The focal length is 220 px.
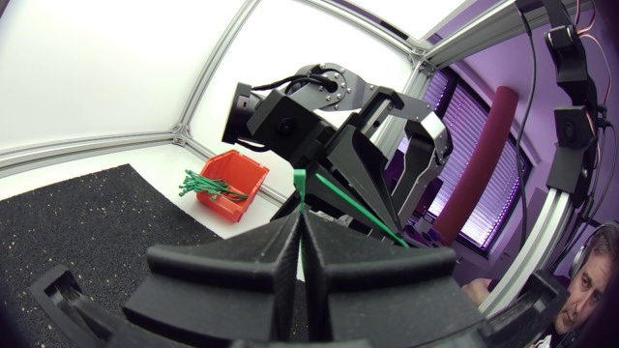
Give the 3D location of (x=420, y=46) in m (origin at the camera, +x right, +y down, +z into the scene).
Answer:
(0.446, -0.413, 0.653)

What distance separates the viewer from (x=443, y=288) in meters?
0.038

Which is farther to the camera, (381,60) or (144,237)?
(381,60)

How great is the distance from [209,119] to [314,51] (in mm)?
488

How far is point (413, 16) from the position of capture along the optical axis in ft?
1.723

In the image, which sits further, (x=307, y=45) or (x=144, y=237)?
(x=307, y=45)

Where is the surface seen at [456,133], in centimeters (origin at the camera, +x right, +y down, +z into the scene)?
(201.9, -30.7, 231.9)

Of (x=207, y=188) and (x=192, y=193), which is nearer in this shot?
(x=207, y=188)

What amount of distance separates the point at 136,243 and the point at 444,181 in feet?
10.003

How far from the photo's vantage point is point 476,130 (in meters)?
2.280

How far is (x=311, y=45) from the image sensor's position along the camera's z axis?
74.5cm

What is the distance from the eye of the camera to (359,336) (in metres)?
0.029

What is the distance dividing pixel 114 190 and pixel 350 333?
1.676 ft

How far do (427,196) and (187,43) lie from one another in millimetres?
2108

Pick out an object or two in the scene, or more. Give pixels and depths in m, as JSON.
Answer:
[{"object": "red box", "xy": [232, 179], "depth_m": 0.699}]

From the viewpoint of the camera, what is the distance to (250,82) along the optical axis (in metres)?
0.784

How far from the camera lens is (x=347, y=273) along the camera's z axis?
0.041m

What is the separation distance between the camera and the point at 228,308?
3.6cm
